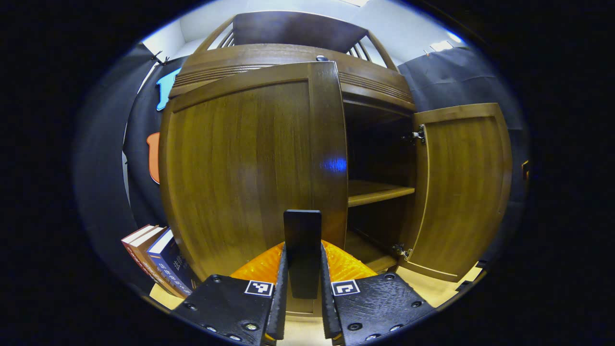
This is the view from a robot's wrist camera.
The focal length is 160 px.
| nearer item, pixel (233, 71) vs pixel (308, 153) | pixel (308, 153) |
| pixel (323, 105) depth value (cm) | 13 |
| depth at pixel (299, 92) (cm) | 13 |
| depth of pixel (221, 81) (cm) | 13 |
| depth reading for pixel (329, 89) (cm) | 13 |
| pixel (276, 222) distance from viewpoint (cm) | 15 |
